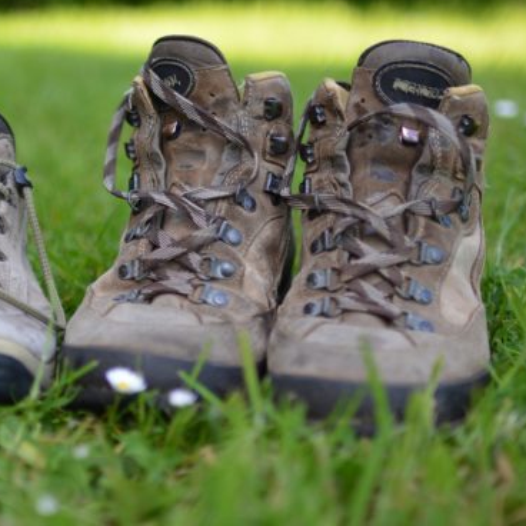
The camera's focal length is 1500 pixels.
(1) Need depth of the shoe lace at x=177, y=202 from the camera. (in m) Return JSON.
Solution: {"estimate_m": 0.834}
(2) Any idea how wide the brown leather hiking boot at x=389, y=236 is in m? Return JSON.
Solution: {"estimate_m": 0.097}
(3) Can you estimate how far the black rubber outsole at x=365, y=403 is from the shoe tongue at x=385, y=90 in m? Return JSON.
Solution: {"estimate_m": 0.195}
